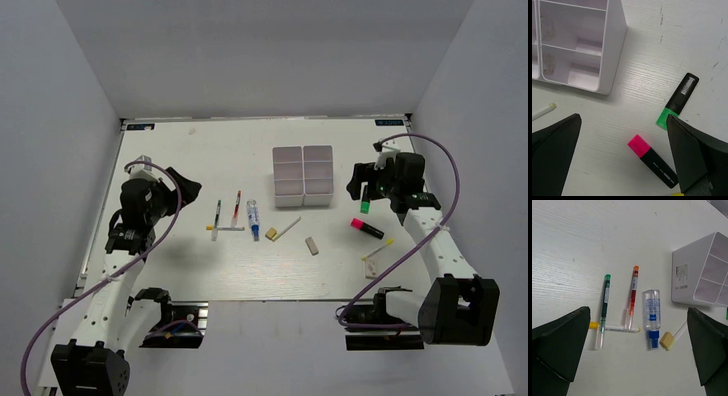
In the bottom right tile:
how far forward along the approach axis is the tray near <683, 276> relative to the finger tips
[1] 47.8 cm
[2] 22.0 cm
[3] 226.2 cm
[4] 104.0 cm
2
How much lateral travel brings the tool tip in line with the tray near <683, 276>?
[1] left by 10.0 cm
[2] right by 10.0 cm
2
